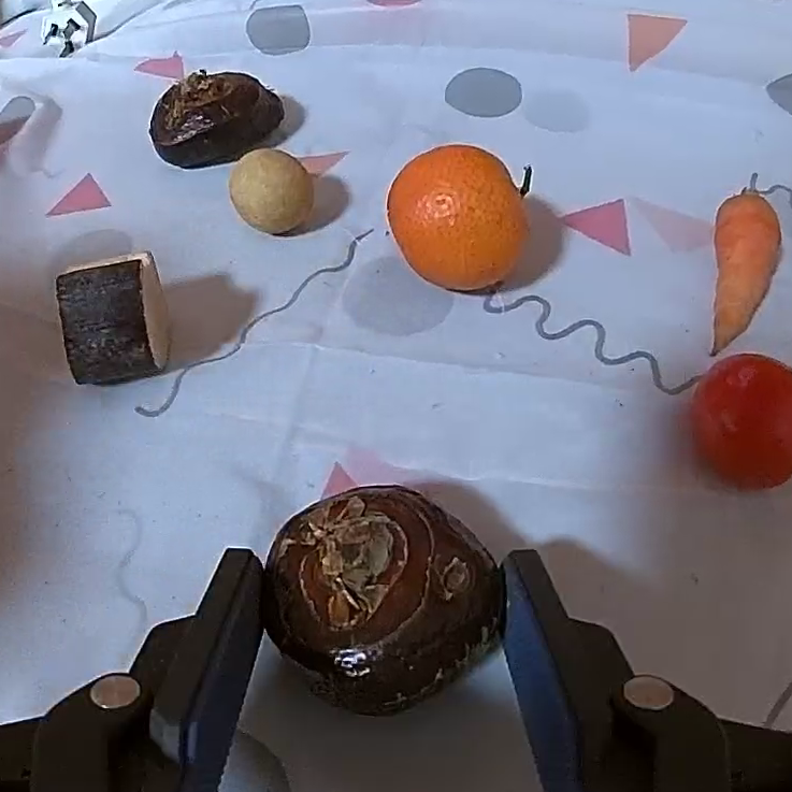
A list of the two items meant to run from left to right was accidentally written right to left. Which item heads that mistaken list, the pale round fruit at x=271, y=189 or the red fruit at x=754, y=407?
the red fruit
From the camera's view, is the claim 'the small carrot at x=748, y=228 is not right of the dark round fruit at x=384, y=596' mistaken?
yes
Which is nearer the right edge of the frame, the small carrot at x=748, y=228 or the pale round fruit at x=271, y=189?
the small carrot
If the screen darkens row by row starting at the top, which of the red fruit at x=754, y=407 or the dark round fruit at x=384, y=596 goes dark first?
the red fruit
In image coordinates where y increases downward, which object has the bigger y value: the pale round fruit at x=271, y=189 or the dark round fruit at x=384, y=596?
the dark round fruit
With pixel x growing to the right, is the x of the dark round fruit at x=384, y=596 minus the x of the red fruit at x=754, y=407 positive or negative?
negative
